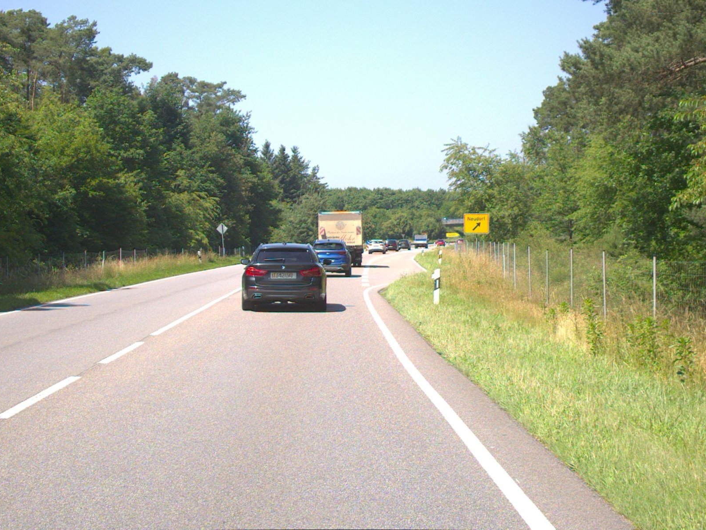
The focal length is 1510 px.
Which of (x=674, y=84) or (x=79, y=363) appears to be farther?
(x=674, y=84)

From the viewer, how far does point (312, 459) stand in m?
10.7

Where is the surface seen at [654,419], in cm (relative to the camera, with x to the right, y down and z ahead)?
(242, 124, 1222)

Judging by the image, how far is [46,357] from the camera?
19.3 m

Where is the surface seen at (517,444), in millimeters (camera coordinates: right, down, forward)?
(1249, 1352, 11485)

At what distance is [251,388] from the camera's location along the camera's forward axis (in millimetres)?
15814

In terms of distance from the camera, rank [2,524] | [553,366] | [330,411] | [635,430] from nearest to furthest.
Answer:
[2,524]
[635,430]
[330,411]
[553,366]

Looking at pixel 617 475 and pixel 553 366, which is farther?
pixel 553 366

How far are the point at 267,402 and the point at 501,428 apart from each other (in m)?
2.79

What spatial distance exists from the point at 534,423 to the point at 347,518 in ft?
14.6

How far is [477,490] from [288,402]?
5.16m

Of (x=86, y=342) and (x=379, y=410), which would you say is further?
(x=86, y=342)

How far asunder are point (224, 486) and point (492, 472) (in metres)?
1.82

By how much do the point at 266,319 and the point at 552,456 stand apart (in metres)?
18.7

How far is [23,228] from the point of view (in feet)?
205

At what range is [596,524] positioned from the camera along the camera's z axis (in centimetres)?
832

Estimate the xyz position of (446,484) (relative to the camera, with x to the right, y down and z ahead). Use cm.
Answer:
(59, 137, 953)

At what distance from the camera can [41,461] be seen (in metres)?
10.4

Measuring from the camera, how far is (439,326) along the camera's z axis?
25.6 meters

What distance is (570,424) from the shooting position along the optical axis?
1176 cm

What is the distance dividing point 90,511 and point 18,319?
2063cm

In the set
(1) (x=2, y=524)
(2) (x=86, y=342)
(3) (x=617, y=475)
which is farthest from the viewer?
(2) (x=86, y=342)

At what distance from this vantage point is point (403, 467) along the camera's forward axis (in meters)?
10.4
